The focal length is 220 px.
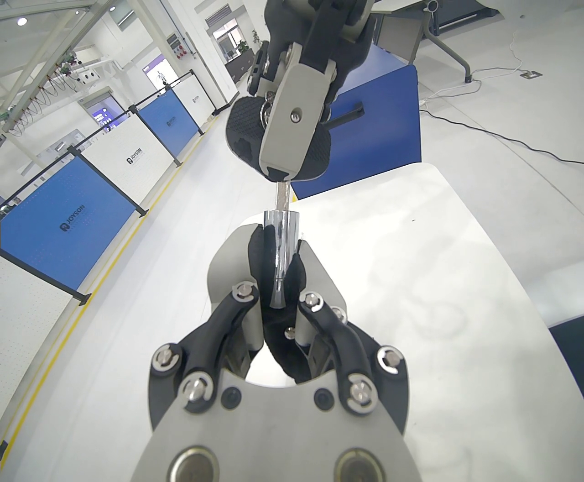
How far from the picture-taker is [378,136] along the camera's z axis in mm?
598

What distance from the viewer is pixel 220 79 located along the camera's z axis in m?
5.321

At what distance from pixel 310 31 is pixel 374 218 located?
48.4 centimetres

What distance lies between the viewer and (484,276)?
0.336m

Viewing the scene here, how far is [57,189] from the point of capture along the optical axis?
2274 millimetres

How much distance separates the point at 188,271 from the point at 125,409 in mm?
957

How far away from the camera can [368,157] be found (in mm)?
643

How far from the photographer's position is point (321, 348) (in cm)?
7.9

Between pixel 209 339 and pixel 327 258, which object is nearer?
pixel 209 339

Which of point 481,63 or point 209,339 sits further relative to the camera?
point 481,63

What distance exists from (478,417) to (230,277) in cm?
36.0

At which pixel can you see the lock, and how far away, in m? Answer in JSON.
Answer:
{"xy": [284, 227], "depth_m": 0.109}

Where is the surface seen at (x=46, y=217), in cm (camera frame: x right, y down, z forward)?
(-245.5, -28.1, 213.2)

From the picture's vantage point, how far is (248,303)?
81 millimetres

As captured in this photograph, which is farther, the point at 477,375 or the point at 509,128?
the point at 509,128

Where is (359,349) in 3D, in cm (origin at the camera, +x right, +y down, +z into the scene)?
(2.7, 3.5, 7.2)

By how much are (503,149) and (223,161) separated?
9.544ft

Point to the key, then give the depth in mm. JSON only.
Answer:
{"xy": [284, 193], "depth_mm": 118}

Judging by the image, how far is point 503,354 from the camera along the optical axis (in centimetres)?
26.6
